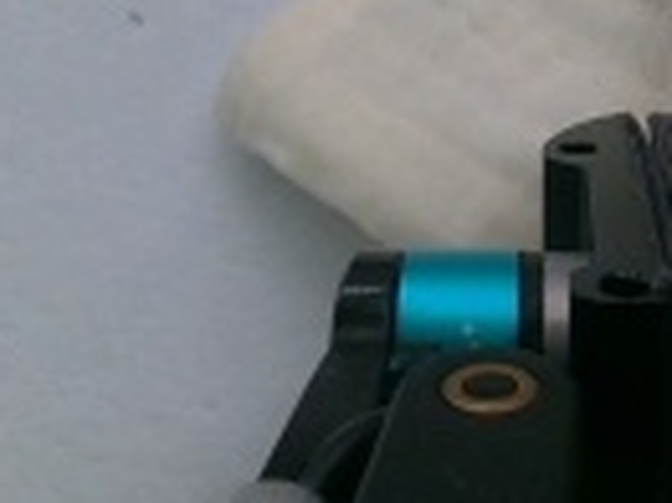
**Is the spot at <218, 192> nearer the camera than the spot at <571, 459>, or is it the reverse?
a: the spot at <571, 459>
b: the spot at <218, 192>**
a

**If you measured from the camera, would the spot at <300, 17> or the spot at <489, 269> be closer?
a: the spot at <489, 269>
b: the spot at <300, 17>**
a

**Need to know how much deeper the spot at <151, 171> is than the spot at <387, 233>.
a: 0.11 m
b: 0.01 m
c: 0.03 m
d: 0.05 m**
c

